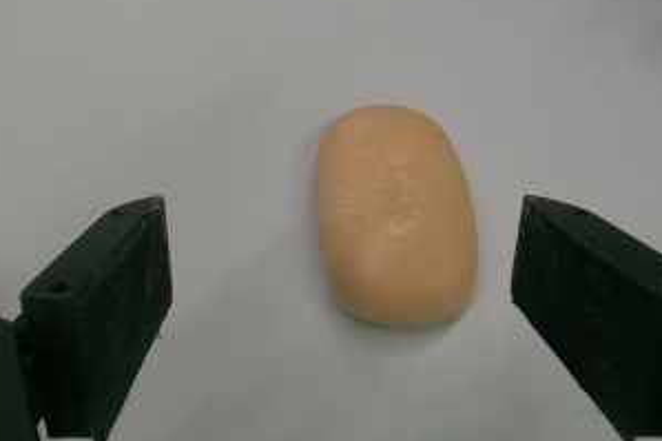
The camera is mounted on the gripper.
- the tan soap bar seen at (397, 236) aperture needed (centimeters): 6
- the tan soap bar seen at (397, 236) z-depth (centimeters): 17
